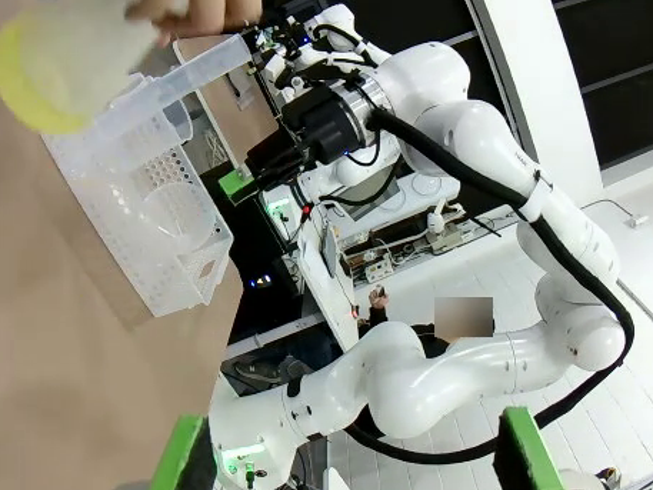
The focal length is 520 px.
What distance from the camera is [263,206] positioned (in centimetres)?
187.6

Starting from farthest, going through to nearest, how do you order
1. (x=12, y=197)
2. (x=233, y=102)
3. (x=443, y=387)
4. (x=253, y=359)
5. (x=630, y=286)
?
(x=630, y=286) → (x=253, y=359) → (x=233, y=102) → (x=443, y=387) → (x=12, y=197)

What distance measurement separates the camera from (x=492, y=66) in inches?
183.57

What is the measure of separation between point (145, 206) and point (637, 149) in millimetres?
5554

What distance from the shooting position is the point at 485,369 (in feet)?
2.551

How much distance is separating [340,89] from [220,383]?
60.0 centimetres

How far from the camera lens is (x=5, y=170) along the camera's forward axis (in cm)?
43.5

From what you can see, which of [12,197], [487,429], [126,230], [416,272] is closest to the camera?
[12,197]

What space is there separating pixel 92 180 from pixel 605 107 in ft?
17.433

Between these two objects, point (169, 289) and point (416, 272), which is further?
point (416, 272)

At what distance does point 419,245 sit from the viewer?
16.963 feet

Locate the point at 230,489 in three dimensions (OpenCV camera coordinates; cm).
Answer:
(-17.3, 42.4, 82.4)

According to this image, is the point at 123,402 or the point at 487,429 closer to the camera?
the point at 123,402

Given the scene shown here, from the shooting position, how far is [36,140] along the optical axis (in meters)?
0.505

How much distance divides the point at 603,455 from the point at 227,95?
266.6cm

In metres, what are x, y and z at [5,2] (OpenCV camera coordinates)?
(-0.406, -0.311, 0.511)

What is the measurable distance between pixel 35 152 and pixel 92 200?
3.46 inches

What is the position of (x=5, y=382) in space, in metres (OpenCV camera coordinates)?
(-0.252, 0.101, 0.338)

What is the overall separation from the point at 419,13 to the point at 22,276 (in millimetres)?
4855

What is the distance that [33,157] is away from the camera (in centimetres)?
48.7

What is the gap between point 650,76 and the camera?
4.499 meters

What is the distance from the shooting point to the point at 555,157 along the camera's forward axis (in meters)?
4.655
